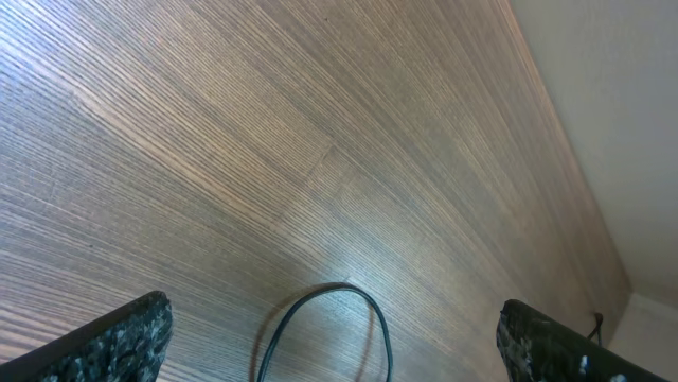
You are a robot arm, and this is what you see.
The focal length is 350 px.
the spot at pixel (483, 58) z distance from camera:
40 cm
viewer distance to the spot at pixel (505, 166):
46 cm
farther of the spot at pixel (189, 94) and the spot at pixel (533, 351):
the spot at pixel (189, 94)
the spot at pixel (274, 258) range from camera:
30 cm
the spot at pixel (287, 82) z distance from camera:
28 cm
